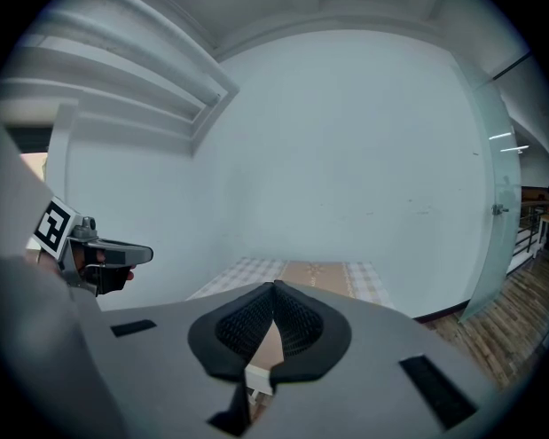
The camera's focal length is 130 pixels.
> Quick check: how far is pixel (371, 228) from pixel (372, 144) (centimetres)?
48.9
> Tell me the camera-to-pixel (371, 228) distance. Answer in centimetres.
68.5
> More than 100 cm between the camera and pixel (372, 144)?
No
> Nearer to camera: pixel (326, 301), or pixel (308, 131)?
pixel (326, 301)
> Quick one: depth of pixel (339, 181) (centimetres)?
70.3
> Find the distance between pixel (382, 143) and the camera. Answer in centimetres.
58.0
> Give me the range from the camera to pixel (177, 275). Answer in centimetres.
84.1
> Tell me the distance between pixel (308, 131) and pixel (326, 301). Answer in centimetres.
86.7
